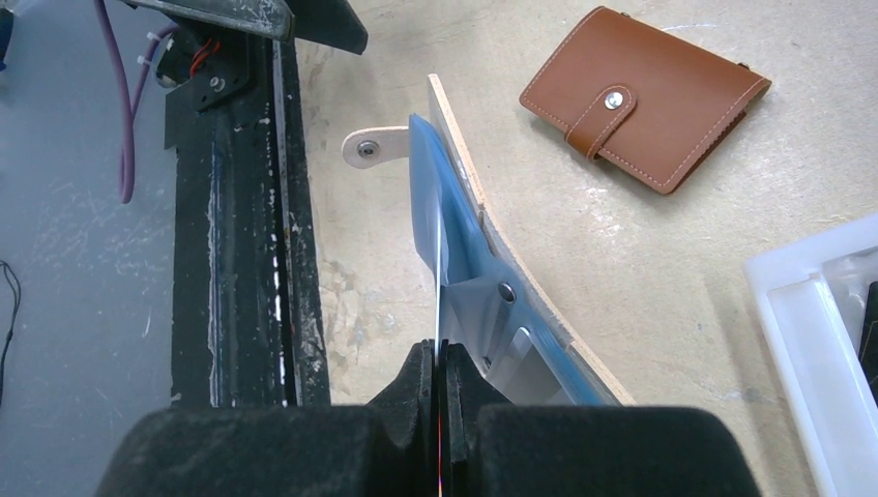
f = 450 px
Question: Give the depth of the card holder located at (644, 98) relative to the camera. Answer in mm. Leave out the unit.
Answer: 235

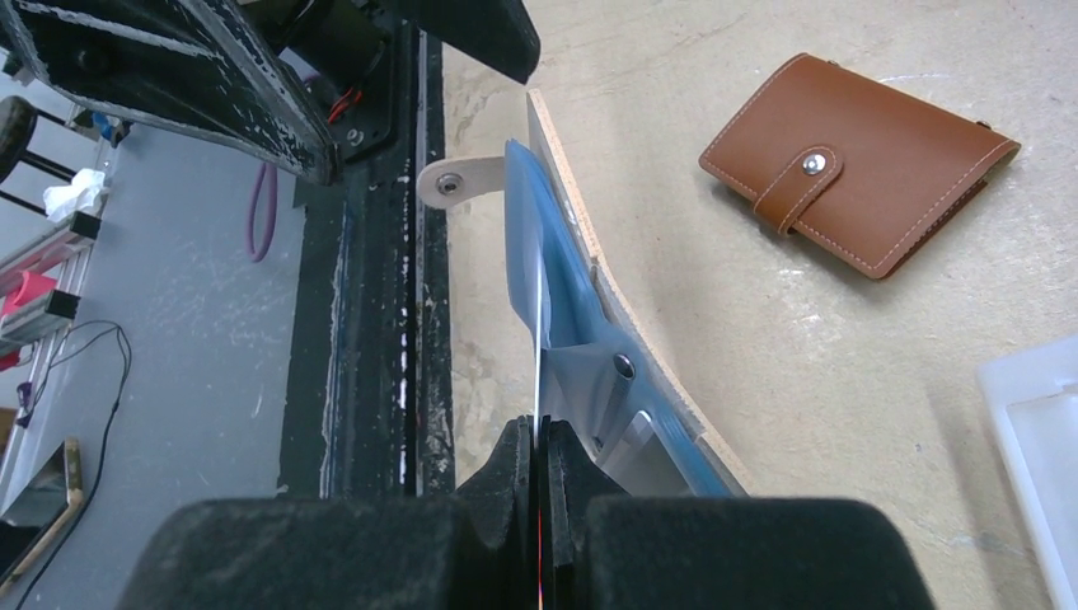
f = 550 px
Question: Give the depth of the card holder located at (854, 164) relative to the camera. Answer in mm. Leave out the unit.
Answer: 235

